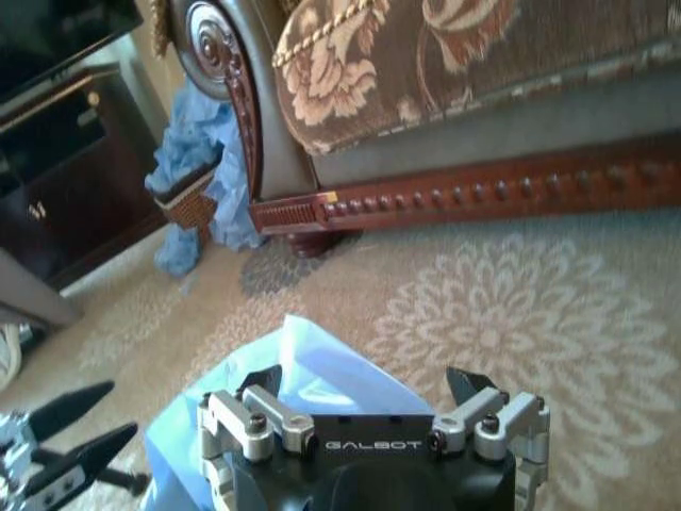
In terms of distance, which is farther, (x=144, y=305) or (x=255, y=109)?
(x=144, y=305)

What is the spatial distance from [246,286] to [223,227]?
0.204m

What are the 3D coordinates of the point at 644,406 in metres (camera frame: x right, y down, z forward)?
(0.367, 0.132, 0.419)

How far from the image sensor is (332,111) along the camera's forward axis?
1.991 ft

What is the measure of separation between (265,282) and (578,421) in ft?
2.575

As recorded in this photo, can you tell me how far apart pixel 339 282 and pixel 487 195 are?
1.252 ft

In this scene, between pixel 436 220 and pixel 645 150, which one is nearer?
pixel 645 150

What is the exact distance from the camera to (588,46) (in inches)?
15.38

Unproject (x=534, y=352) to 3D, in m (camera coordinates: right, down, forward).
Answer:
(0.291, 0.104, 0.524)

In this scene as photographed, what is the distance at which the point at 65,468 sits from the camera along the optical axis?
0.232 m

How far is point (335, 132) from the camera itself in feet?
2.067

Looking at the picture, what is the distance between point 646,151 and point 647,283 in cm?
15.2

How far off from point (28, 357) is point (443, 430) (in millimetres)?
1839

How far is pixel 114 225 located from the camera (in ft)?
6.225

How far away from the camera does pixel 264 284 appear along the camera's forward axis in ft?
3.302

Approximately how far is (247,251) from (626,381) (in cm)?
104.8

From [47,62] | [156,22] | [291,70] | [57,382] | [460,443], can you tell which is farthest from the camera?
[47,62]

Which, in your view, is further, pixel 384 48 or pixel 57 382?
pixel 57 382

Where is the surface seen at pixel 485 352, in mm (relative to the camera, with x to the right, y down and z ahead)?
(230, 111, 559)

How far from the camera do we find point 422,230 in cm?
85.6

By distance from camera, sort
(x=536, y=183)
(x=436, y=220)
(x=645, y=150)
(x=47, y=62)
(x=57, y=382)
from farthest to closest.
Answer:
1. (x=47, y=62)
2. (x=57, y=382)
3. (x=436, y=220)
4. (x=536, y=183)
5. (x=645, y=150)

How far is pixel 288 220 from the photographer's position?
0.915 m

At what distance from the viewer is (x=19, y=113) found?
5.444 feet
